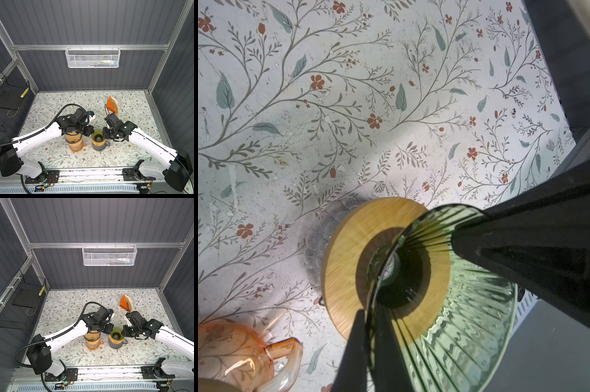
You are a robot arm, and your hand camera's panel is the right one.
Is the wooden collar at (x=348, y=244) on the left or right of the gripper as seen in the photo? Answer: Left.
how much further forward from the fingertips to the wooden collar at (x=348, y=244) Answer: Approximately 2.0 in.
